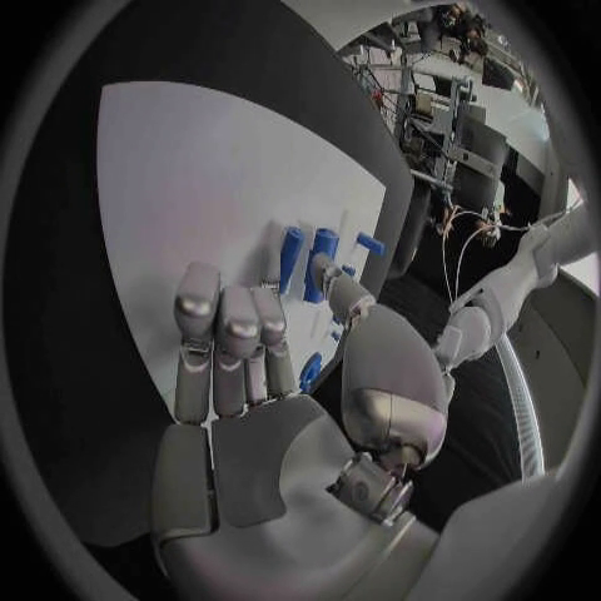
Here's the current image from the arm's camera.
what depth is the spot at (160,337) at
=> 94 mm.
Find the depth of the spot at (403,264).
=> 1279 mm.
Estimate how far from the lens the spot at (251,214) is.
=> 112 mm.
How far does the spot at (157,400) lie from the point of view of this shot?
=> 108 mm.
